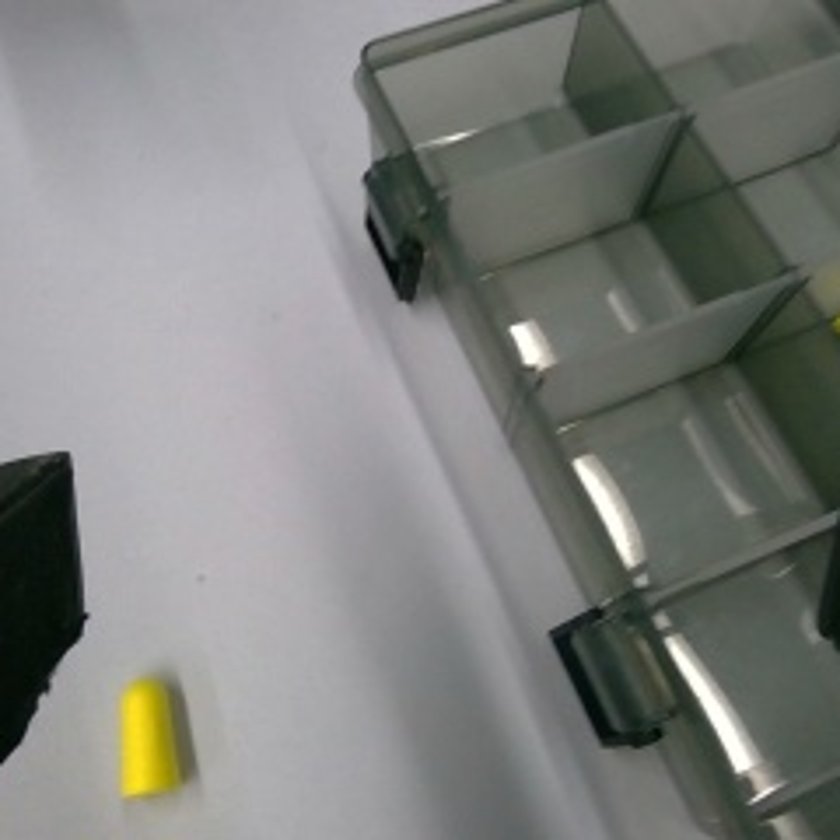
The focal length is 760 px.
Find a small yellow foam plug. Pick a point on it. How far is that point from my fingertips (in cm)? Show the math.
Where the fingertips would meet: pixel (433, 464), depth ≈ 11.2 cm
Small yellow foam plug: pixel (148, 747), depth ≈ 16.5 cm
Forward = object depth − fingertip depth = 16.5 − 11.2 = 5.3 cm
Right of the fingertips ≈ -5.8 cm
Down from the fingertips ≈ 6.5 cm
Straight-line distance = √(forward² + right² + down²) = √(5.3² + (-5.8)² + 6.5²) = 10.2 cm
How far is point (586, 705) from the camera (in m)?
0.164
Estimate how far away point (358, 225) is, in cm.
22.2
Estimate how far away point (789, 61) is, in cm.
23.2
